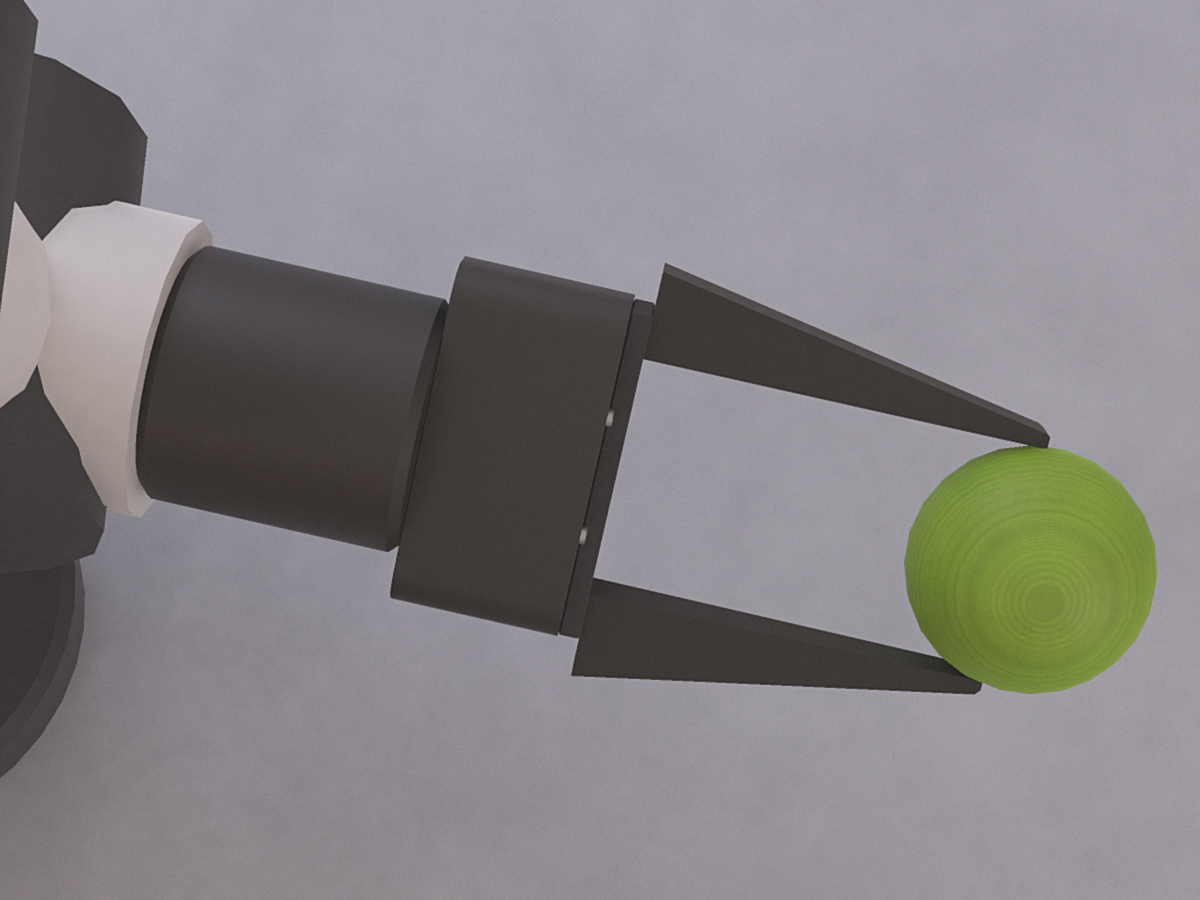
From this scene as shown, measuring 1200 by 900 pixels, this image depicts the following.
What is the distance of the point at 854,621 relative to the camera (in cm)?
76.3

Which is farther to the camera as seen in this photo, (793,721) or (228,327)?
(793,721)

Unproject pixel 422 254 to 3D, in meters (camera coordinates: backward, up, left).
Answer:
(-0.790, 0.069, 0.063)

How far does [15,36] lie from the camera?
1.518ft

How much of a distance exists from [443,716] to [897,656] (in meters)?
0.176

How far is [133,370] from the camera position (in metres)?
0.580

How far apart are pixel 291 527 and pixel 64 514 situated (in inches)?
2.39

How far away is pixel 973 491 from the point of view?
1.963 feet

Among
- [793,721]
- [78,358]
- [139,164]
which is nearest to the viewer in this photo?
[78,358]

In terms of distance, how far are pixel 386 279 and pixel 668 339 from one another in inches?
8.11

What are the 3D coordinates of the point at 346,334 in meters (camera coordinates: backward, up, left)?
(-0.592, 0.031, 0.067)

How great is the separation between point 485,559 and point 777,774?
176 mm

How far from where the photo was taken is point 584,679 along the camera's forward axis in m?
0.746

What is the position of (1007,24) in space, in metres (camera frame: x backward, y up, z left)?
(-0.845, 0.161, -0.154)

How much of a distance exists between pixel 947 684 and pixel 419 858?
19.5 cm

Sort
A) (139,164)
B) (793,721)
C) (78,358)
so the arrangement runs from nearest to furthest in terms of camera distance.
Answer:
(78,358) < (139,164) < (793,721)

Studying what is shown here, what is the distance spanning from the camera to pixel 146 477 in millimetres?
601

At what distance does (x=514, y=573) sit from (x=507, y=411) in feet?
0.149

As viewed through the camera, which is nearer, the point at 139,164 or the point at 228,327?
the point at 228,327

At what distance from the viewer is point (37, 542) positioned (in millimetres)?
620

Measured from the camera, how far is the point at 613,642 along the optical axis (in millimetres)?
624

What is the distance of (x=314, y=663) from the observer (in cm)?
73.8

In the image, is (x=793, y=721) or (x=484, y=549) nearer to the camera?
(x=484, y=549)
